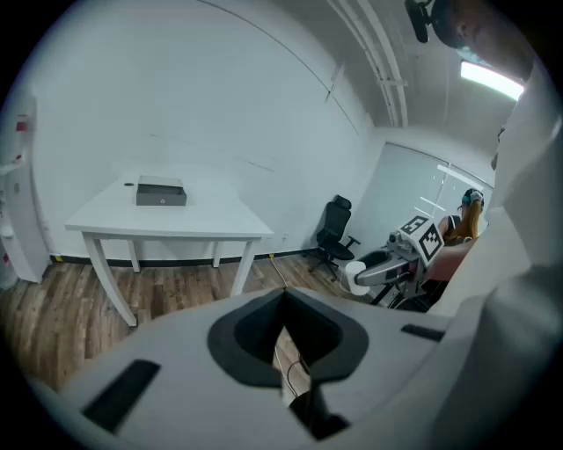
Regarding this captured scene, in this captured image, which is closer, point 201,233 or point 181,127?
point 201,233

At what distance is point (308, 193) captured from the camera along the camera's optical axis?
1.511m

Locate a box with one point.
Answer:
[162, 192]

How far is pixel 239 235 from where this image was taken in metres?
0.594

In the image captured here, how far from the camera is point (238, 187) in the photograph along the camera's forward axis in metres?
1.043

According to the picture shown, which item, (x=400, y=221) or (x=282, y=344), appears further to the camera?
(x=400, y=221)

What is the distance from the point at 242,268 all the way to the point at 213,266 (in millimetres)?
674

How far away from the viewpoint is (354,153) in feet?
5.524

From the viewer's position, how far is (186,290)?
0.872 m

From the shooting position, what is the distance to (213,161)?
2.748 feet

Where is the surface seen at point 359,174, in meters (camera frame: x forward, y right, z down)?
(1.974, 1.276, -0.837)

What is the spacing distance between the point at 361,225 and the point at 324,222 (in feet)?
2.079

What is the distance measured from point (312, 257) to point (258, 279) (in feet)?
3.598

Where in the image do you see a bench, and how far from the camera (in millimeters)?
[211,228], 523 millimeters

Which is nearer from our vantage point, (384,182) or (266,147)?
(266,147)

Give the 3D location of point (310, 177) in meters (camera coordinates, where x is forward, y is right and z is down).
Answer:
(1.427, 0.311, -0.521)

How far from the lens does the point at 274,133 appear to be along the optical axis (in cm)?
97.7

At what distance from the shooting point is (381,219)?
5.656 feet

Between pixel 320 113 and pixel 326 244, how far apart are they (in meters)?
1.548
